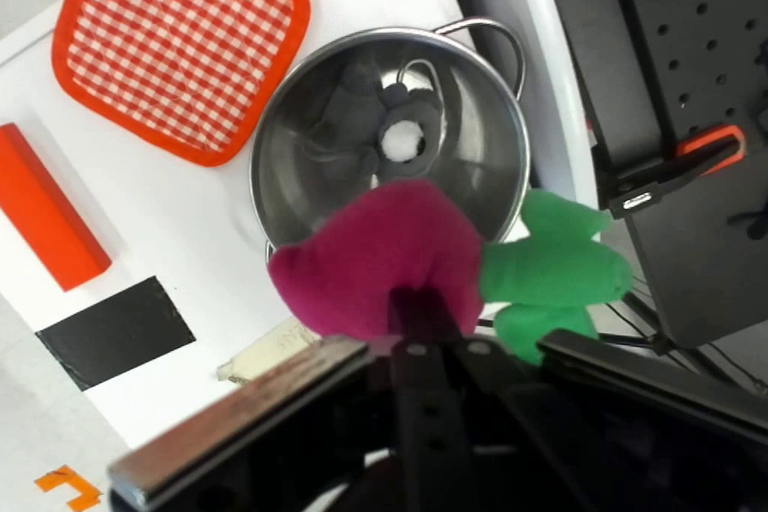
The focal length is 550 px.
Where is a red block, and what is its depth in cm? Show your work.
Pixel: (36, 209)
Edge pixels: (12, 224), (61, 190)
Span in the image = sqrt((61 - 12)^2 + (224 - 190)^2) = 60 px
Real span: about 3.2 cm
Depth = focal length * real span / span in the image = 550 * 3.2 / 60 = 29.3 cm
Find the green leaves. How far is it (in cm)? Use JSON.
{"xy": [553, 270], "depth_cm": 16.4}
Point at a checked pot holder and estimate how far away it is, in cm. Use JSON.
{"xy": [186, 72], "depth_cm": 28.2}
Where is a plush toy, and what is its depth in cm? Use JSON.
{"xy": [369, 250], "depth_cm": 16.3}
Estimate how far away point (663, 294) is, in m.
0.472
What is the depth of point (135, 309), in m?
0.337
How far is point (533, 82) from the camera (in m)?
0.249
